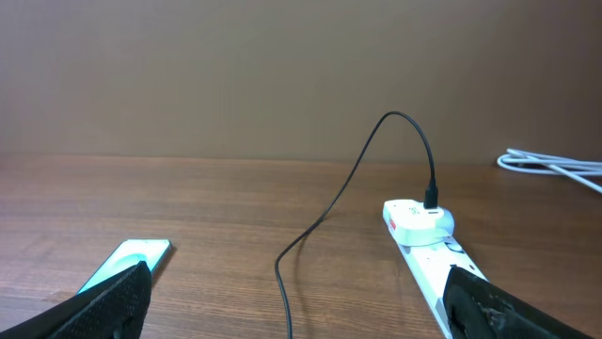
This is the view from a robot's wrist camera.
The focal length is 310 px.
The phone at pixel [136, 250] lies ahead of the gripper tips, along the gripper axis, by 9.2 in.
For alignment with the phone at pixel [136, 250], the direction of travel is left.
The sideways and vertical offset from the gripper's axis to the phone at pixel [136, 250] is 8.1 in to the left and 7.2 in down.
